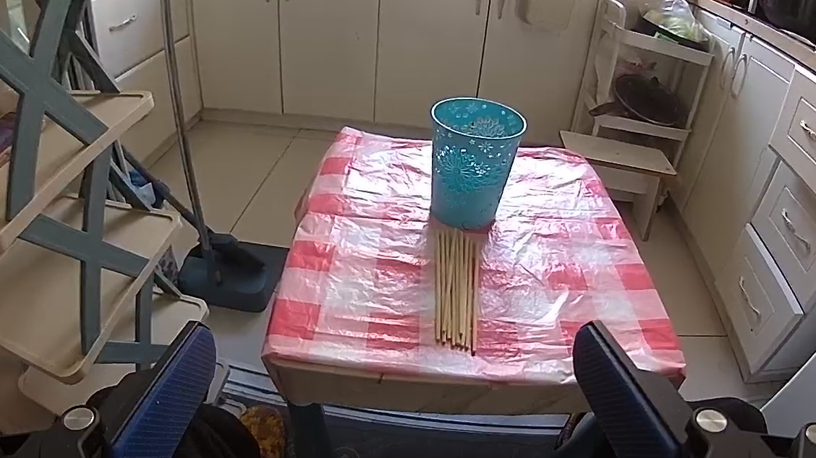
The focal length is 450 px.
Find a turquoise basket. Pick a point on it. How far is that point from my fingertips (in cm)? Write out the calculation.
Where the fingertips would meet: at (390, 317), depth ≈ 13.1 cm
Turquoise basket: at (460, 188), depth ≈ 61.1 cm
Ahead = object depth - fingertip depth = 61.1 - 13.1 = 48.0 cm
Right of the fingertips ≈ 9.5 cm
Down from the fingertips ≈ -5.1 cm
Total distance = √(ahead² + right² + down²) = √(48.0² + 9.5² + (-5.1)²) = 49.2 cm
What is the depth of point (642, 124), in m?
1.27
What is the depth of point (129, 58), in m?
1.21
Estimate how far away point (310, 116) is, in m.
1.73
